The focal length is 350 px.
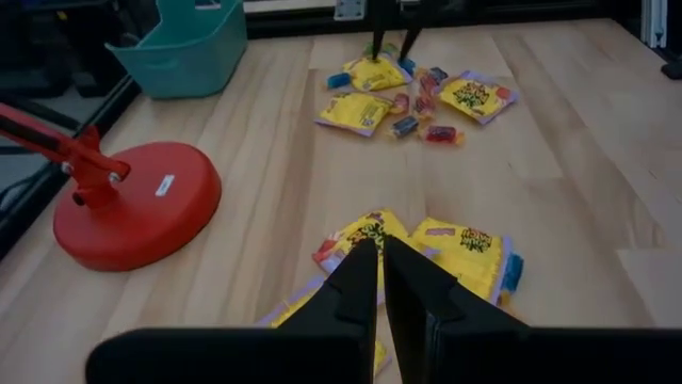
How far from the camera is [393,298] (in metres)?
0.090

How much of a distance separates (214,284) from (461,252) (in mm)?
197

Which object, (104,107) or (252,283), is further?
(104,107)

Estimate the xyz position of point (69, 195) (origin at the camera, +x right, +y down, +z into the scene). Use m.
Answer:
(-0.259, 0.001, 0.323)

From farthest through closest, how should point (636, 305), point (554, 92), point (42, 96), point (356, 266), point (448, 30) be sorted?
1. point (42, 96)
2. point (448, 30)
3. point (554, 92)
4. point (636, 305)
5. point (356, 266)

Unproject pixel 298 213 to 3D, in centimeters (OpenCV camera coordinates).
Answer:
(-4.1, 1.7, 32.0)

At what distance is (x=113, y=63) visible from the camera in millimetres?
2044

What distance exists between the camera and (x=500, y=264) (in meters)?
0.255

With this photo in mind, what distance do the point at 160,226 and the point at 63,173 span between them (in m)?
0.181

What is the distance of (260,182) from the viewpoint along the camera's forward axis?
1.156 ft

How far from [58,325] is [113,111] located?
0.295 m

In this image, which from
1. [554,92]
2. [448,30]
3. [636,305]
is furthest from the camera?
[448,30]

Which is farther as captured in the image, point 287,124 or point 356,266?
point 287,124

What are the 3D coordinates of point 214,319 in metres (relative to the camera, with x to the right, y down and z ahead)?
(-0.096, 0.093, 0.257)

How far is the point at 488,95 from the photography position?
407 mm

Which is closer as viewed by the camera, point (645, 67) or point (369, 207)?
point (369, 207)

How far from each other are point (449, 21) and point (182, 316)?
0.568 metres

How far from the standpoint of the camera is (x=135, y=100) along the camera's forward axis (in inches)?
19.08

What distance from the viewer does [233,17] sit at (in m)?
0.496

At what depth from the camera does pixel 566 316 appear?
23.8 centimetres

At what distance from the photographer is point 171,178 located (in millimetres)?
327

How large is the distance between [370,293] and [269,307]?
8.31 inches

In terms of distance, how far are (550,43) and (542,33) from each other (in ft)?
0.111
